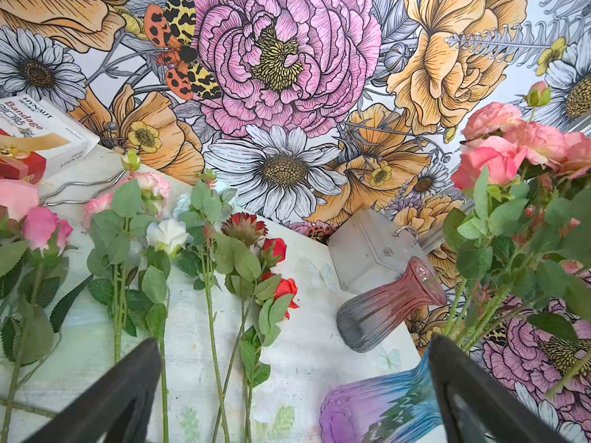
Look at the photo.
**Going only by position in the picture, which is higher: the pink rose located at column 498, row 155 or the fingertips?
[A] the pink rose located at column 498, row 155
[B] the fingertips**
A

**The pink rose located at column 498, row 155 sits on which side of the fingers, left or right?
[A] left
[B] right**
B

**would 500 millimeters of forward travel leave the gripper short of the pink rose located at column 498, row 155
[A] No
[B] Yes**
A

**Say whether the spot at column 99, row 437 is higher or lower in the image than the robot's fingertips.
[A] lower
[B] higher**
A

